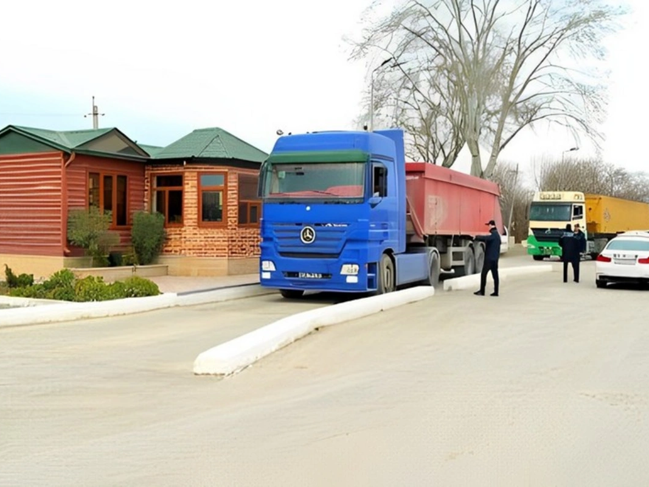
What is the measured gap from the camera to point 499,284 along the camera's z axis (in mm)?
20917

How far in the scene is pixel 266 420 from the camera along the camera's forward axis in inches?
256

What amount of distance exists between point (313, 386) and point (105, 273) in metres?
13.6

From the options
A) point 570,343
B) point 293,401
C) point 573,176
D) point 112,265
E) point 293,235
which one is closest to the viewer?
point 293,401

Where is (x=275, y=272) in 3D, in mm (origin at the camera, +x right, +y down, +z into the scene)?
(-1056, 619, 15629)

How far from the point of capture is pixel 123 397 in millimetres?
7358

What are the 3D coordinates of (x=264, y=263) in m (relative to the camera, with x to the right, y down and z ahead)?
(-1.29, 0.44, 15.80)

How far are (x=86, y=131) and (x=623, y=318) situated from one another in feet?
51.7

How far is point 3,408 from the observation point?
6958mm

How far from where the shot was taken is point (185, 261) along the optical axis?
22296mm

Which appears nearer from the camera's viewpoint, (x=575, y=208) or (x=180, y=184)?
(x=180, y=184)

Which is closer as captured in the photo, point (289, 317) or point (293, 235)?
point (289, 317)

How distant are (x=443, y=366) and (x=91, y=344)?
5031 millimetres

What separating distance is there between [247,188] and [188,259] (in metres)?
2.93

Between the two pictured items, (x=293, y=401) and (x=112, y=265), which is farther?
(x=112, y=265)

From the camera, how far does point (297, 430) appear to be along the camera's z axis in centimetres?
621

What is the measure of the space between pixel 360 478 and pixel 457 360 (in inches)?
174

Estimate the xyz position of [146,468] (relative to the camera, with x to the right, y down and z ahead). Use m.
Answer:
(-1.28, 1.62, 5.26)

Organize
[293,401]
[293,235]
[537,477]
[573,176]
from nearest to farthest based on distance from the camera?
[537,477] → [293,401] → [293,235] → [573,176]

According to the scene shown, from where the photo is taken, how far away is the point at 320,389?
7.67 metres

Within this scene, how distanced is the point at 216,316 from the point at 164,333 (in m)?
2.19

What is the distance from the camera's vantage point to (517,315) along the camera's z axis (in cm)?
1372

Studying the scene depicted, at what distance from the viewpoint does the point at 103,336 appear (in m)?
11.1
